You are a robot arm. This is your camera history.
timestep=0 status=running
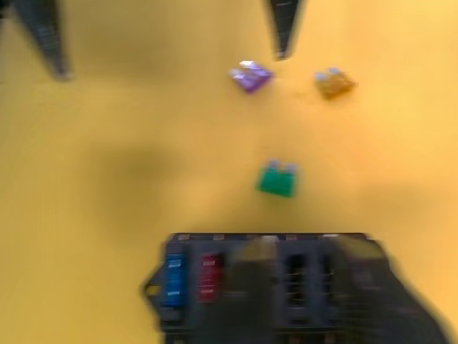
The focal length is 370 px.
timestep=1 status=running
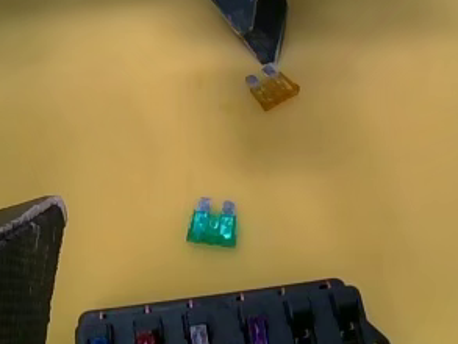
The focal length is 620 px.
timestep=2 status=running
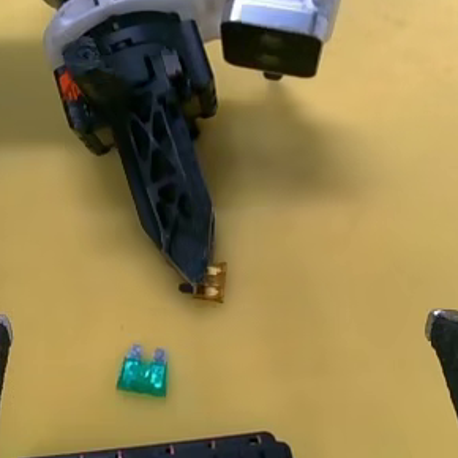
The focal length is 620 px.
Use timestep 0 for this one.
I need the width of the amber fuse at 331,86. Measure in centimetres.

1.8cm

